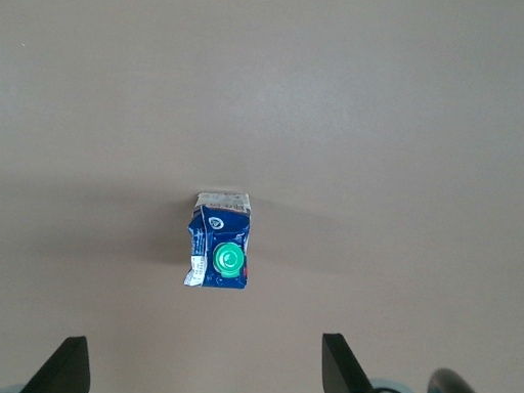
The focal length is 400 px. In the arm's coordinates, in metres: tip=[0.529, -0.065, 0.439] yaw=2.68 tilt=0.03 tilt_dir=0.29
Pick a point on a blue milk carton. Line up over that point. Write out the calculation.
Blue milk carton: pixel (219, 228)
Where the gripper would land: (224, 219)
Error right in the picture ≈ -0.005 m
Error up in the picture ≈ -0.008 m
Picture right, in the arm's axes = (cos(yaw), sin(yaw)) = (cos(2.68), sin(2.68)) = (-0.895, 0.445)
Picture up, in the arm's axes = (-sin(yaw), cos(yaw)) = (-0.445, -0.895)
Move = error right · picture right + error up · picture up = -0.005 · (-0.895, 0.445) + (-0.008) · (-0.445, -0.895) = (0.008, 0.005) m
Target = tip + move = (0.529, -0.065) + (0.008, 0.005) = (0.537, -0.060) m
Length of the move = √(0.008² + 0.005²) = 0.009 m
Lined up to begin with (within 0.02 m)? 0.009 < 0.02, so yes
